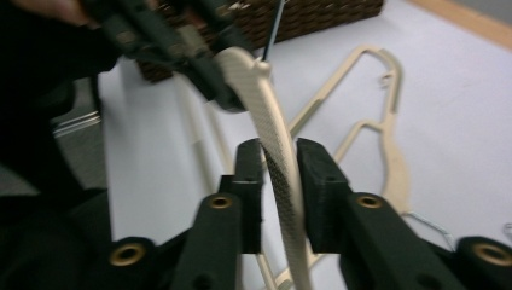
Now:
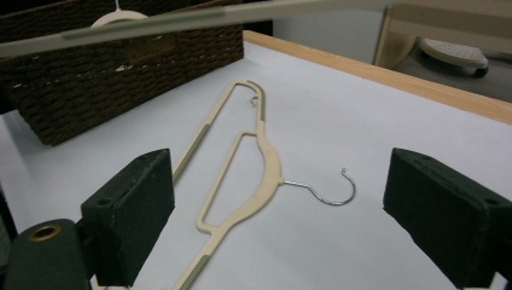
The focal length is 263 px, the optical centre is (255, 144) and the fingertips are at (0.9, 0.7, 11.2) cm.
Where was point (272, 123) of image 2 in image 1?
[406, 120]
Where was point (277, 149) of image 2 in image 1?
[407, 159]
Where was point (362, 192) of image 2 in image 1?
out of view
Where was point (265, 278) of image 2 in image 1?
out of view
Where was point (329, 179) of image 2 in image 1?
[481, 232]
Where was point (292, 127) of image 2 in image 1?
[435, 133]
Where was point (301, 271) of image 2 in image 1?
out of view
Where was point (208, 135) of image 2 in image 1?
[317, 114]
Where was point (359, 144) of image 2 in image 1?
out of view
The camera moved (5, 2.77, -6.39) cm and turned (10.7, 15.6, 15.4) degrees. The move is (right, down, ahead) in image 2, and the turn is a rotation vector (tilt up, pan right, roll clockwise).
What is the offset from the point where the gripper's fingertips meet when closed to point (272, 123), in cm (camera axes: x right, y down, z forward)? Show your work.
Match in image 1: (406, 120)
Lens distortion: small
Corrected for the turn = (406, 120) rotated by (-10.7, -15.6, -15.4) degrees = (317, 143)
Parallax in x = 317 - 272 = 45 px
Pixels from centre = 317 - 255 = 62 px
Depth = (focal length × move right - pixels from centre × move ahead) / parallax = (263 × 5 - 62 × (-6.39)) / 45 = (1315 - (-396.18)) / 45 = 1711.18 / 45 = 38.0 cm
Right of the camera = (x - centre x) × depth / focal length = (272 - 255) × 38.0 / 263 = 2.5 cm
Down from the camera = (y - centre y) × depth / focal length = (123 - 144) × 38.0 / 263 = -3.0 cm
From the fingertips = (right, down, depth) - fingertips = (2.5, -3.0, 38.0) - (0.9, 0.7, 11.2) = (1.6, -3.7, 26.8) cm
Between the fingers? no
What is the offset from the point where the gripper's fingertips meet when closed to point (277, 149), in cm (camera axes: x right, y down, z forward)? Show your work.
Match in image 1: (407, 159)
Lens distortion: small
Corrected for the turn = (407, 159) rotated by (-10.7, -15.6, -15.4) degrees = (330, 176)
Parallax in x = 330 - 277 = 53 px
Pixels from centre = 330 - 255 = 75 px
Depth = (focal length × move right - pixels from centre × move ahead) / parallax = (263 × 5 - 75 × (-6.39)) / 53 = (1315 - (-479.25)) / 53 = 1794.25 / 53 = 33.9 cm
Right of the camera = (x - centre x) × depth / focal length = (277 - 255) × 33.9 / 263 = 2.8 cm
Down from the camera = (y - centre y) × depth / focal length = (149 - 144) × 33.9 / 263 = 0.6 cm
From the fingertips = (right, down, depth) - fingertips = (2.8, 0.6, 33.9) - (0.9, 0.7, 11.2) = (1.9, -0.1, 22.7) cm
Between the fingers? no
